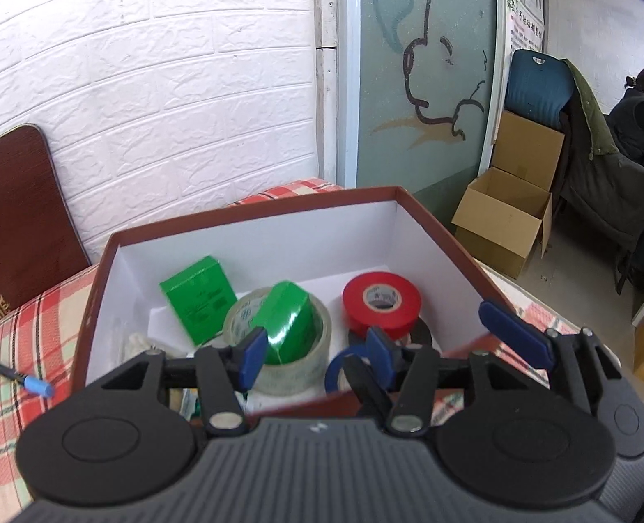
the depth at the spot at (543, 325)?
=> 270 mm
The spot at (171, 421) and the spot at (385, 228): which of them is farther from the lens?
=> the spot at (385, 228)
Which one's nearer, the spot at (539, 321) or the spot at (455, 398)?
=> the spot at (455, 398)
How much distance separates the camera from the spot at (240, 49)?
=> 400 mm
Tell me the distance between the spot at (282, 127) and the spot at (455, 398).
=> 521 mm
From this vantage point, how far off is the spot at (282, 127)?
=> 538 mm
